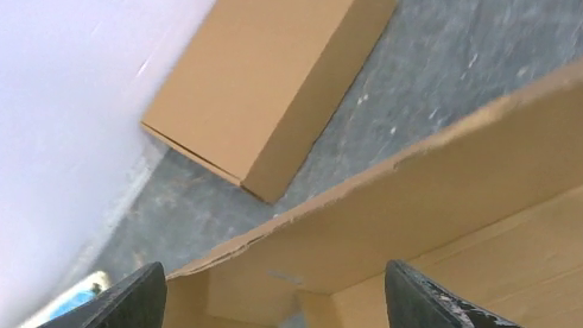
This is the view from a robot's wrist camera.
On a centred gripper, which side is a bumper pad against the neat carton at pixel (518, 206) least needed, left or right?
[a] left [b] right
a
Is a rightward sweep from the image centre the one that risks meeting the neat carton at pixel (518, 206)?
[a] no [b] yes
b
